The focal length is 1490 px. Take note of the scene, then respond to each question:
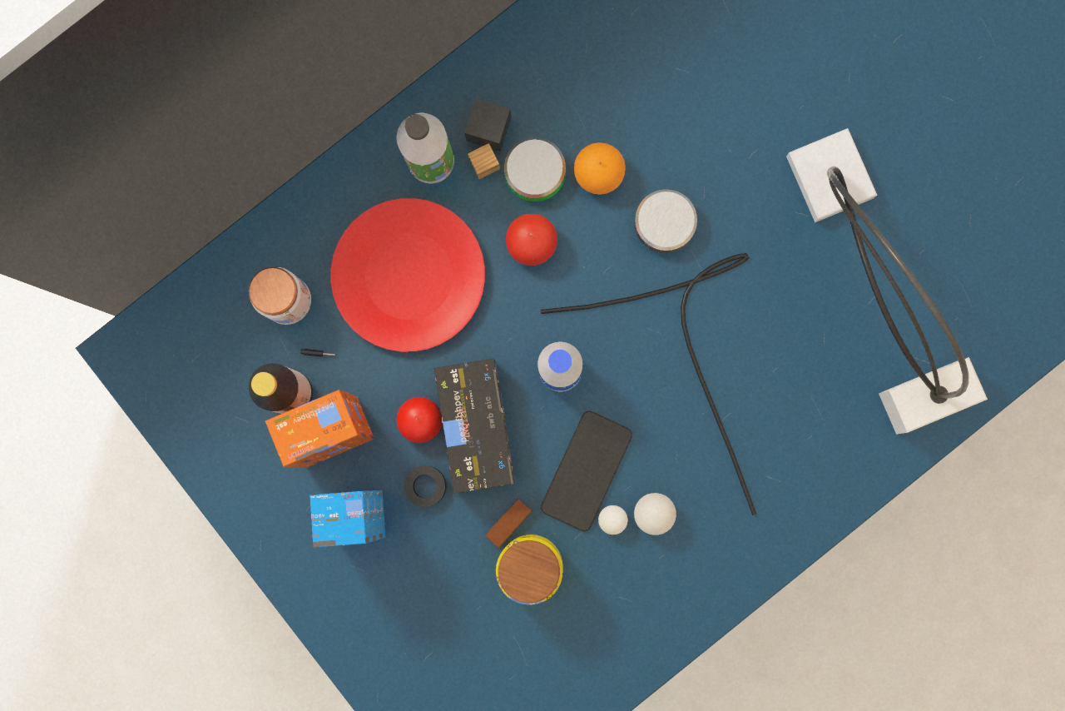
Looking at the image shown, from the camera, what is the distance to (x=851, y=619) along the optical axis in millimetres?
2724

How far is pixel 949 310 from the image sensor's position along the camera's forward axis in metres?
2.062

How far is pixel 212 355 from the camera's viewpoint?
2.079 metres

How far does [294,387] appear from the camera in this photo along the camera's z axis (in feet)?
6.353

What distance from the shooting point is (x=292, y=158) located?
2.502 meters

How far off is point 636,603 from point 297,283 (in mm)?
632

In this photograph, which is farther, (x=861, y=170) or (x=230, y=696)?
(x=230, y=696)

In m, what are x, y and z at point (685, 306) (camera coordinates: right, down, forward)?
(0.212, -0.067, 2.066)

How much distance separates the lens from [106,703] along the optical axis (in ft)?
8.991

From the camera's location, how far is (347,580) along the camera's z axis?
2.048 metres

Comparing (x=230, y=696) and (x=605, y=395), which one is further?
(x=230, y=696)

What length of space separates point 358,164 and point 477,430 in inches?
16.52

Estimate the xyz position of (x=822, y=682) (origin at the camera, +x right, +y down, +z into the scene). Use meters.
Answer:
(0.528, 0.595, 2.715)

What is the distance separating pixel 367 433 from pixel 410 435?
5.8 cm

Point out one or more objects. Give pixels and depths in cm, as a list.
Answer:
- can (535,169): 205.5 cm
- bottle (425,147): 192.8 cm

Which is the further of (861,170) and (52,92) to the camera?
(861,170)

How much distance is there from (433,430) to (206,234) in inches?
28.89

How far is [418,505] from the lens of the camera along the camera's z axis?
2.036 metres
